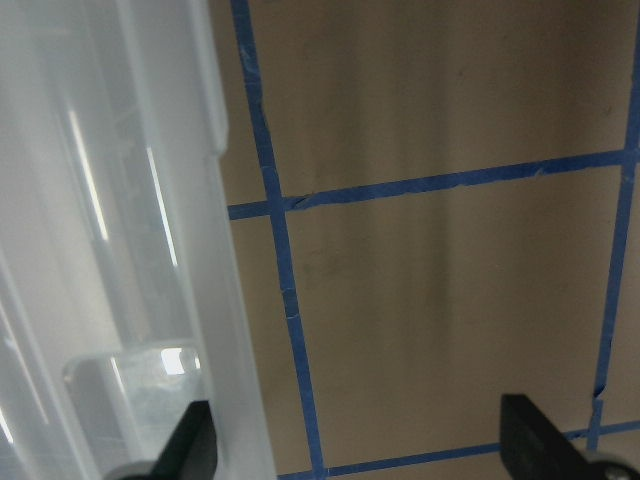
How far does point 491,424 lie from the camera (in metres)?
0.389

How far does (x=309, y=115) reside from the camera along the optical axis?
285 millimetres

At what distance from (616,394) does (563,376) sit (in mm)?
55

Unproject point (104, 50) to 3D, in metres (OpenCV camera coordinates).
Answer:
(-0.121, -0.106, 0.259)

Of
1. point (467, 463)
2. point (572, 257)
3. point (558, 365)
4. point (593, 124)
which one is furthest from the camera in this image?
point (467, 463)

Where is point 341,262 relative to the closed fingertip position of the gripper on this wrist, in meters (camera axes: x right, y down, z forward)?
(0.002, -0.042, 0.163)

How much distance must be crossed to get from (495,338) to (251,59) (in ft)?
0.869

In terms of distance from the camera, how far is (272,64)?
0.273 meters

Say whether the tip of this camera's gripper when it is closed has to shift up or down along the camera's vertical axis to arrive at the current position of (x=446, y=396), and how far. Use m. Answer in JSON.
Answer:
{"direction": "down", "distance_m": 0.068}

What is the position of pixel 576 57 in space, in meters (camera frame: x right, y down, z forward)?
(0.155, -0.112, 0.283)

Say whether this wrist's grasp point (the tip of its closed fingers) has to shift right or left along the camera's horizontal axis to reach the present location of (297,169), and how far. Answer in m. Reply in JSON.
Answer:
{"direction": "left", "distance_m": 0.027}

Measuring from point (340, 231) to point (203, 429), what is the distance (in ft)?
0.654

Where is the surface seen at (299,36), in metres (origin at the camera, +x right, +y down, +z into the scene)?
(-0.013, -0.117, 0.268)

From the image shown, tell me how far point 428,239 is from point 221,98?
0.164 metres

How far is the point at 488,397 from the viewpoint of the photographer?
1.238 ft

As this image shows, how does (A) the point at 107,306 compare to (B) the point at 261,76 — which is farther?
(A) the point at 107,306

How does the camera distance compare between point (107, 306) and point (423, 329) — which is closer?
point (107, 306)

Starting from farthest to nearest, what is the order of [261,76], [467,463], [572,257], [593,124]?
1. [467,463]
2. [572,257]
3. [593,124]
4. [261,76]

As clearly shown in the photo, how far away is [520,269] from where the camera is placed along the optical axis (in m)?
0.335

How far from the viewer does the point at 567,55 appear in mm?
282

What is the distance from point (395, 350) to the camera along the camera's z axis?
1.161 feet

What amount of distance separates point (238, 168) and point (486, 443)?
1.014 feet

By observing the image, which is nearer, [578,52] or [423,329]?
[578,52]

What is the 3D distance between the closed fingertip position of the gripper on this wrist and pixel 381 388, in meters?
0.218

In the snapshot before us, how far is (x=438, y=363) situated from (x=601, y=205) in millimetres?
163

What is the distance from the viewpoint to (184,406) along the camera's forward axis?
13.28 inches

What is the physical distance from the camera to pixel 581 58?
0.928 feet
